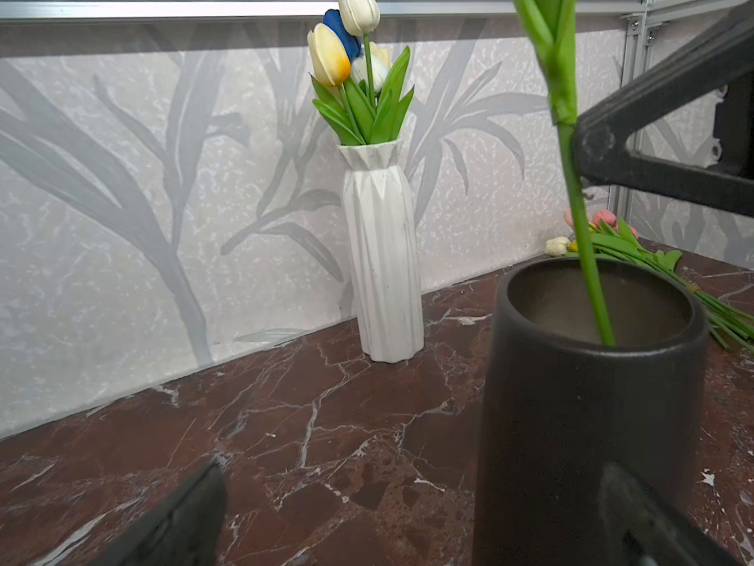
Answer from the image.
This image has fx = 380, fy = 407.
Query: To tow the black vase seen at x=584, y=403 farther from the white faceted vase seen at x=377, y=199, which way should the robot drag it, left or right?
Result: right
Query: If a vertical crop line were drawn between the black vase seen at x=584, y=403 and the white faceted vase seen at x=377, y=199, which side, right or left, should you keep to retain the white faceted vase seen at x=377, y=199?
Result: left
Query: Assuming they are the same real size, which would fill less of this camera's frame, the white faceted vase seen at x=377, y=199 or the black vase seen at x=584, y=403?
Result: the white faceted vase
